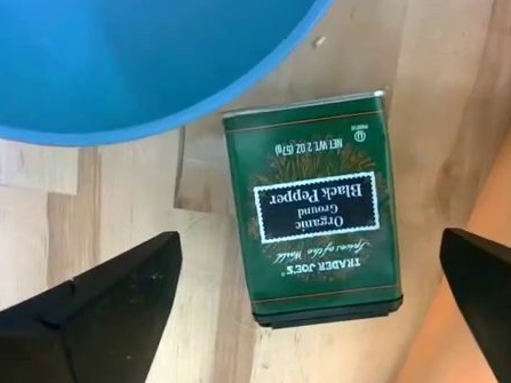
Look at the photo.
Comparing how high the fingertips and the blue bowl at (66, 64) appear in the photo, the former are lower.
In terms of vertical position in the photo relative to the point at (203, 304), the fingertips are further up.
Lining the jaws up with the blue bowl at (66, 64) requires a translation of 0.091 m left and 0.050 m up.
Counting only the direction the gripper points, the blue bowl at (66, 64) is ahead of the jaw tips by 0.047 m.
